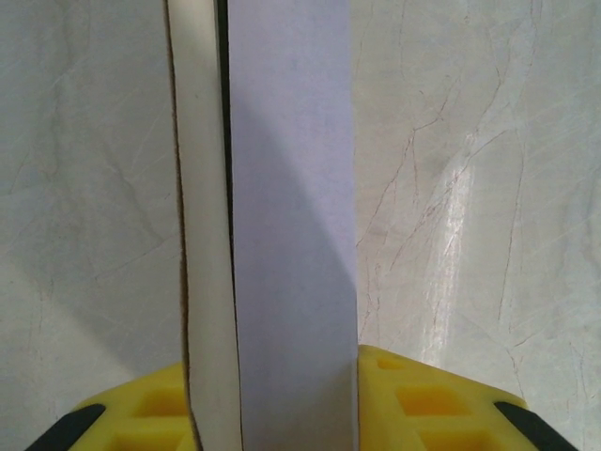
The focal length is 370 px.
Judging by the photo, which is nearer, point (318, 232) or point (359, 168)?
point (318, 232)

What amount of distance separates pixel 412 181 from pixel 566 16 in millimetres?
145

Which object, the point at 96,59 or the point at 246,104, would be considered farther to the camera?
the point at 96,59

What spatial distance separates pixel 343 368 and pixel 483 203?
0.180 metres

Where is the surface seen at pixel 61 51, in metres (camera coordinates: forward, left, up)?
(0.209, 0.134, 0.100)

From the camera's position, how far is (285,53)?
0.253ft

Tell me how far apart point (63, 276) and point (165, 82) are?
0.124 meters

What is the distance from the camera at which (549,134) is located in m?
0.223

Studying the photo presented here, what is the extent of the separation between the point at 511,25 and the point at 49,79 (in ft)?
0.908

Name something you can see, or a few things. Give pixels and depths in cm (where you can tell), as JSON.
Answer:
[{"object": "cream panel", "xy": [205, 235]}, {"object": "lavender panel", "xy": [291, 235], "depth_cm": 7.5}]

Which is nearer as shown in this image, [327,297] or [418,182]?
[327,297]

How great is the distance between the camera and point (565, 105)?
8.83 inches

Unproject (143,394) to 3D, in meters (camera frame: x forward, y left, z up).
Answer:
(0.068, 0.028, -0.031)

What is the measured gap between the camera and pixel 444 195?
0.217m

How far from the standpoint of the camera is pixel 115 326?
0.202 meters

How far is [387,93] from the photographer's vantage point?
218mm

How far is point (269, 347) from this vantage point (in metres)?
0.074

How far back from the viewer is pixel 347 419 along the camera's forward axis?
0.251 feet
